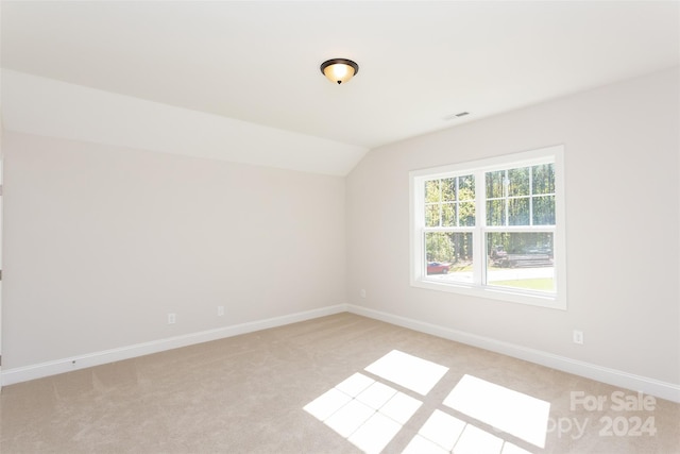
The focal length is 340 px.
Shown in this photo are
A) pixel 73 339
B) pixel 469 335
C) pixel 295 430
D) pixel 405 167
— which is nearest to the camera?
pixel 295 430

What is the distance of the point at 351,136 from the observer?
14.8 feet

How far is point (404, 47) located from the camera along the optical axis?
7.54ft

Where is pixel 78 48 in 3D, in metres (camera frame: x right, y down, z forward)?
(-1.79, -1.22, 2.29)

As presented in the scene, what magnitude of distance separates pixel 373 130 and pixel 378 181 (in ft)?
3.38

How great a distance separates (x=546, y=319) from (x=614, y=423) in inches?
43.3

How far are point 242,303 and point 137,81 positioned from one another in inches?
111

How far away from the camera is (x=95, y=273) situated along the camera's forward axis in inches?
135

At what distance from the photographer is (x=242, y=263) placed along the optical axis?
4.50 meters

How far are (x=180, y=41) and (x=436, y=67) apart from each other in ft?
6.02

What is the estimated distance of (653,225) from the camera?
2.72m

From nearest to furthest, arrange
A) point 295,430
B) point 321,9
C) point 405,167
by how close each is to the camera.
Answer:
point 321,9 < point 295,430 < point 405,167

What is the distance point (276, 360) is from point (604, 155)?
365 centimetres

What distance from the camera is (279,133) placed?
13.9 ft

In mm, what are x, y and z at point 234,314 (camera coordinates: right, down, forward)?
(-1385, 1142, 4406)

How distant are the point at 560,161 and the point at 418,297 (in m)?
2.30

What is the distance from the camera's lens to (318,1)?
72.4 inches

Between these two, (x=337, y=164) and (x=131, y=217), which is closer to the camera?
(x=131, y=217)

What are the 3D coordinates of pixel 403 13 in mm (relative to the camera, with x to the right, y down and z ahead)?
(365, -1233, 1941)

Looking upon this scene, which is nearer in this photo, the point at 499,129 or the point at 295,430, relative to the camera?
the point at 295,430

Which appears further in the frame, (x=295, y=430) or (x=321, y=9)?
(x=295, y=430)

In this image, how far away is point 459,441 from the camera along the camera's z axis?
7.07 ft

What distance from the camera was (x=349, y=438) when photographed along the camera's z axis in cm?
220
